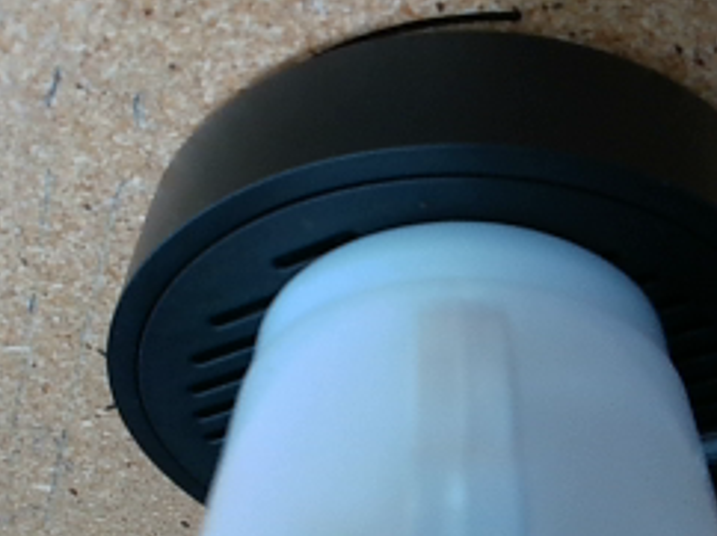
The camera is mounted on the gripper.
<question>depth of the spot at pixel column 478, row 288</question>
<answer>approx. 0.114 metres</answer>
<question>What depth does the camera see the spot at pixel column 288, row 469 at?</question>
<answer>approx. 0.102 metres</answer>
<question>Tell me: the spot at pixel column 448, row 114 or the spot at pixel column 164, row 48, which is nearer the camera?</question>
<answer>the spot at pixel column 448, row 114</answer>
